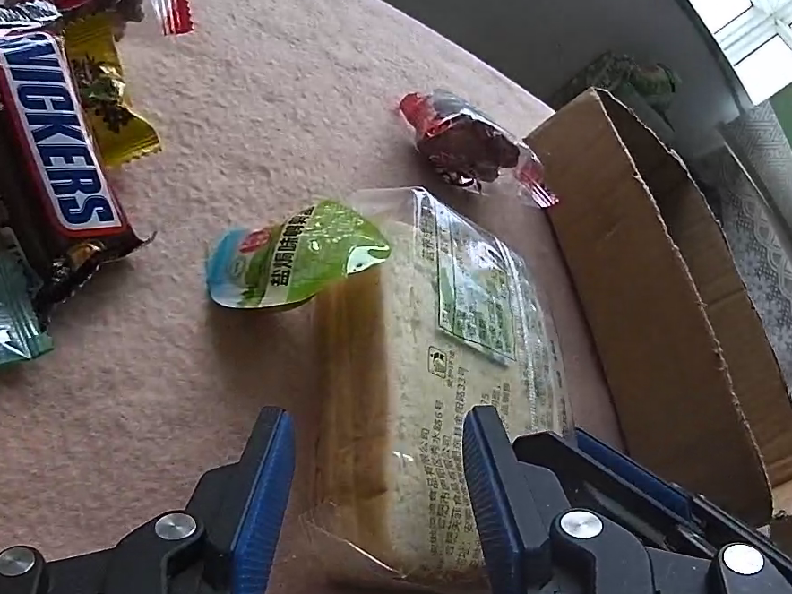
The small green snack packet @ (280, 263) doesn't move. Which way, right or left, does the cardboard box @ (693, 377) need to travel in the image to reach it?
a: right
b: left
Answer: b: left
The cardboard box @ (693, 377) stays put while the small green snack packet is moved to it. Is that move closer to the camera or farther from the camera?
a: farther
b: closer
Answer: a: farther
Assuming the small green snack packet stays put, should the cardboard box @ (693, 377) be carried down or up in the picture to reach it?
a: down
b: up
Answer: b: up
